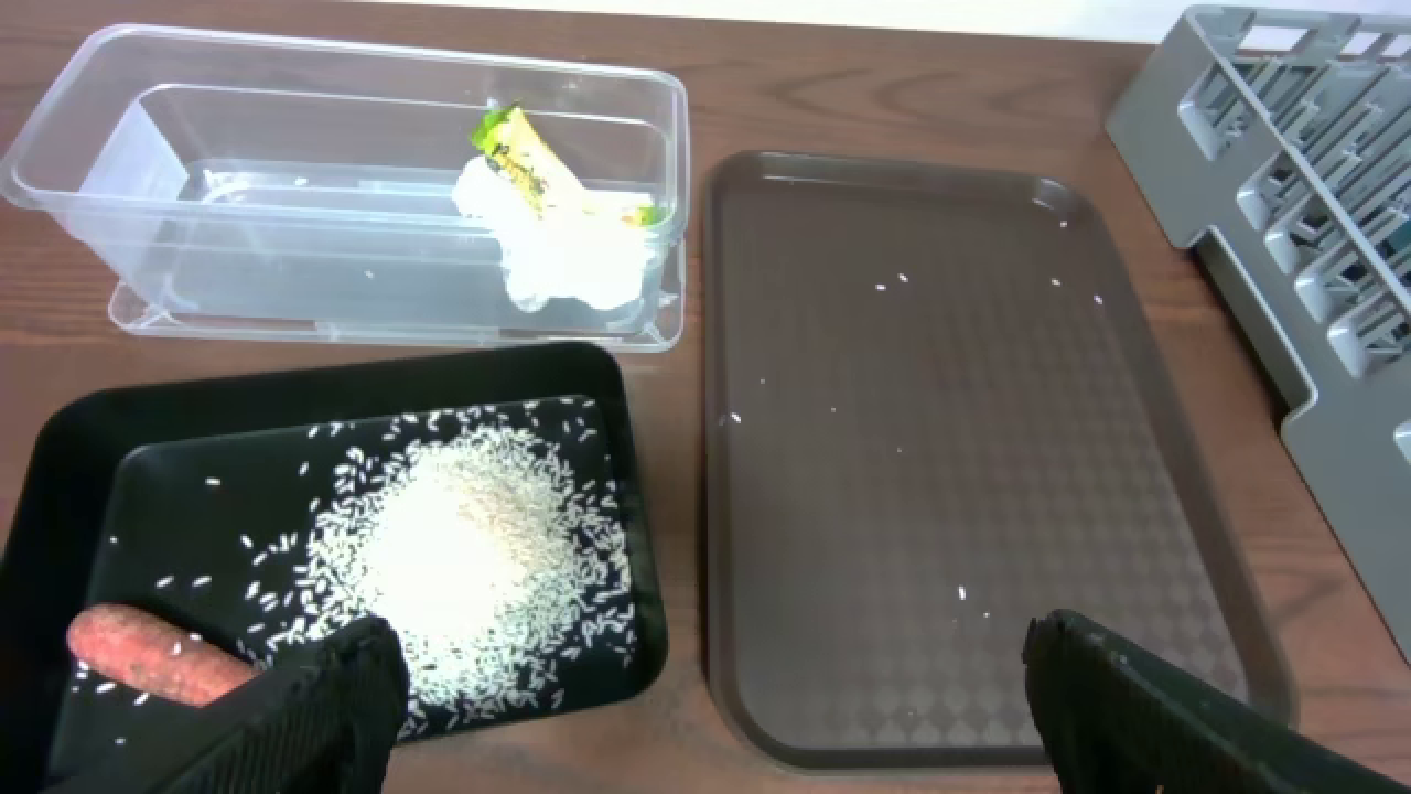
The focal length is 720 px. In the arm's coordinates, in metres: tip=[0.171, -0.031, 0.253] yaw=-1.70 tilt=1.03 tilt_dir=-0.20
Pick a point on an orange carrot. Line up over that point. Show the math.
Orange carrot: pixel (135, 649)
Spot straight below the gripper: (628, 790)
Offset right in the image ≈ -0.216 m
Offset up in the image ≈ 0.048 m
Image right, in the arm's axes = (cos(yaw), sin(yaw)) = (cos(-1.70), sin(-1.70)) = (-0.129, -0.992)
Image up, in the arm's axes = (-sin(yaw), cos(yaw)) = (0.992, -0.129)
Move = offset right × image right + offset up × image up = -0.216 × (-0.129, -0.992) + 0.048 × (0.992, -0.129) = (0.075, 0.208) m
Goal = tip + move = (0.171, -0.031) + (0.075, 0.208) = (0.246, 0.177) m
Distance to move = √(0.075² + 0.208²) = 0.221 m
Lined up before moving (within 0.02 m)? 0.221 ≥ 0.02, so no
